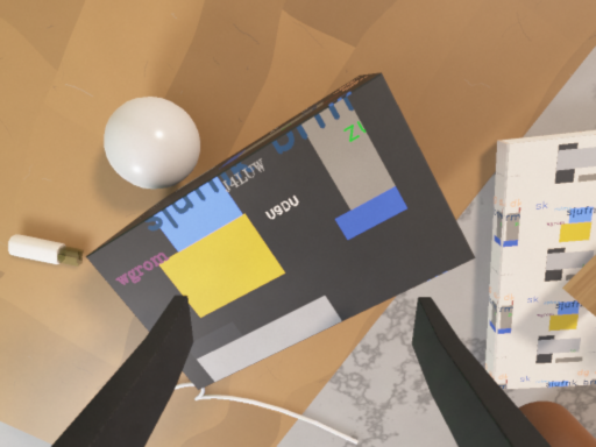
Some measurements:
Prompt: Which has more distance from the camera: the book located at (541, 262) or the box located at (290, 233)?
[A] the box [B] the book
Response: [B]

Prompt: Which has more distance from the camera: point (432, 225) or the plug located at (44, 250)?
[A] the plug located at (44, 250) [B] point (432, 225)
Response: [A]

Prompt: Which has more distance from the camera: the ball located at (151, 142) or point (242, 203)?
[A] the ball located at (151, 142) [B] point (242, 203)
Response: [A]

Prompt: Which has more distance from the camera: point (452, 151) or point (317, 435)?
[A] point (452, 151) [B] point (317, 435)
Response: [B]

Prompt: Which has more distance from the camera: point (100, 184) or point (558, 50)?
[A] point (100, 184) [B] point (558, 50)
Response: [A]

